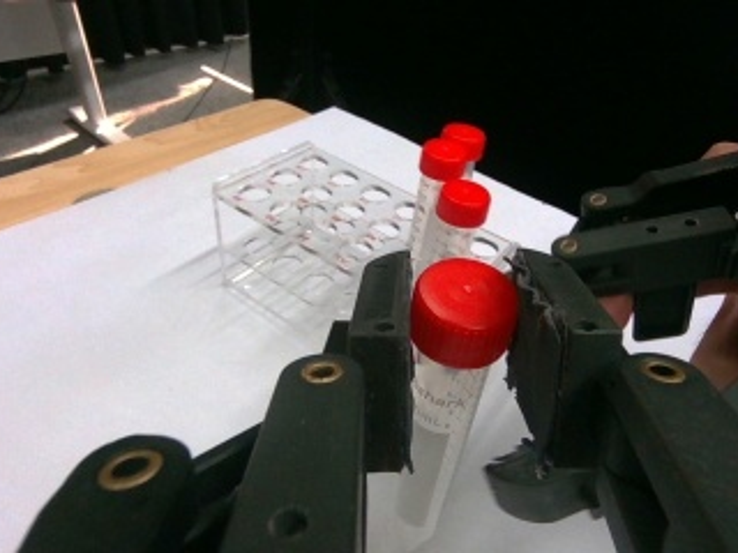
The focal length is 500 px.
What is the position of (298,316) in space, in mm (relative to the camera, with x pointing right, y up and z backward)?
(-42, -25, -309)

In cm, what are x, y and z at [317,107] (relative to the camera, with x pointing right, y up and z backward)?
(-15.0, 49.7, -148.8)

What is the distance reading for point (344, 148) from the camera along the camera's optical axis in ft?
1.567

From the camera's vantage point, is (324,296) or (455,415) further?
(324,296)

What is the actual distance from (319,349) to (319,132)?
0.274 metres

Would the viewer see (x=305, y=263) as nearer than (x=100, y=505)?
No

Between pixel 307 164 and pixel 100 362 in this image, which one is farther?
pixel 307 164

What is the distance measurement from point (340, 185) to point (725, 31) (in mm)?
706

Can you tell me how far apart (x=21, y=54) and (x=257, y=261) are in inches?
60.38

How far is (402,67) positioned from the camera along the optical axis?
3.910ft

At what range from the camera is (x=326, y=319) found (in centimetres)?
30.8

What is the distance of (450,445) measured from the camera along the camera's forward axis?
114 millimetres

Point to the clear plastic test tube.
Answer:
(446, 381)

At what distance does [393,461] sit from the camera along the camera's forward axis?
0.079 m

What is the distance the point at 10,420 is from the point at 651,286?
0.916 feet

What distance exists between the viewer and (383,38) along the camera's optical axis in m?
1.193

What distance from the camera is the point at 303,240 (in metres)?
0.257

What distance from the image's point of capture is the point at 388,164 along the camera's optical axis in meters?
0.461
